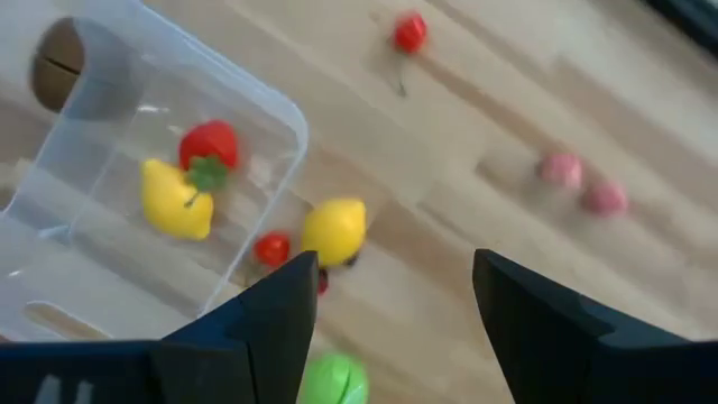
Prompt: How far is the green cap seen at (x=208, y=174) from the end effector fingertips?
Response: 0.199 m

